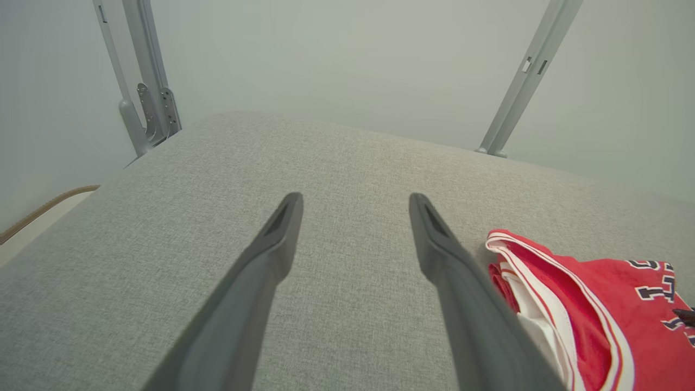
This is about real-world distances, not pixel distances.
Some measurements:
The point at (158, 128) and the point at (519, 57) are 1016 mm apart.
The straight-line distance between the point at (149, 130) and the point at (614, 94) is 1288 mm.
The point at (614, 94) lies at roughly 626 mm from the camera.
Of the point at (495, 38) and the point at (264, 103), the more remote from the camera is the point at (264, 103).
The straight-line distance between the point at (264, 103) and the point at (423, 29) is 445 mm.
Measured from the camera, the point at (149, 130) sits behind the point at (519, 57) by 189 mm.
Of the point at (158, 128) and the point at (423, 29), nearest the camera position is the point at (423, 29).
